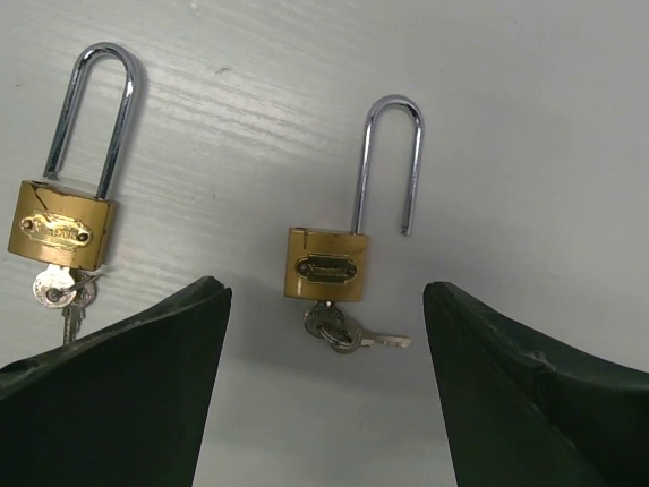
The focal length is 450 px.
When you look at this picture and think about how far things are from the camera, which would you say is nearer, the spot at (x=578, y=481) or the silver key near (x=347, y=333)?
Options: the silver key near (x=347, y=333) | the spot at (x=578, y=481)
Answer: the spot at (x=578, y=481)
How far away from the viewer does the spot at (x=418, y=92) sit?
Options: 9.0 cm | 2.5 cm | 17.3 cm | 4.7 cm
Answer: 17.3 cm
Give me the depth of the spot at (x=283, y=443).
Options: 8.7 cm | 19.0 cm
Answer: 19.0 cm
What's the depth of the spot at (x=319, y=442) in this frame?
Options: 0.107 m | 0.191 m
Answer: 0.191 m
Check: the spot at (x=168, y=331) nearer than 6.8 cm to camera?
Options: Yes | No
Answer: No
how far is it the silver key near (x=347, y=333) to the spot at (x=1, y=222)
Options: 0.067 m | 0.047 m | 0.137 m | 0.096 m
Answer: 0.137 m
